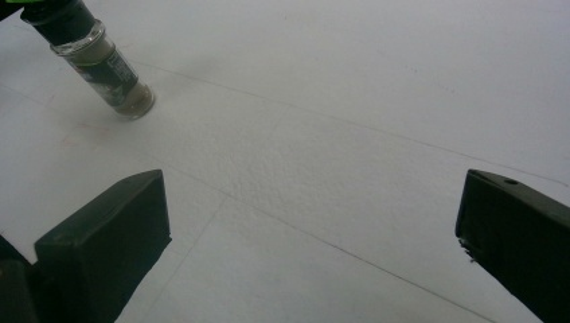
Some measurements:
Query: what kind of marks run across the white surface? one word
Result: lines
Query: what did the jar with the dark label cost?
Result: can't tell from the photo
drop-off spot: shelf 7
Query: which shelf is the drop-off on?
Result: shelf 7
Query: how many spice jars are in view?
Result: just one
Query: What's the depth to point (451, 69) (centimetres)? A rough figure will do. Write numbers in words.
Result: Twenty-three centimetres
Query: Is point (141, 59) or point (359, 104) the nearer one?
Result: Point (359, 104)
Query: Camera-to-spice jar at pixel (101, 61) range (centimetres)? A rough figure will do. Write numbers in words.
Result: Twenty-three centimetres
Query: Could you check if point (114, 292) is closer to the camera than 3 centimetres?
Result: No
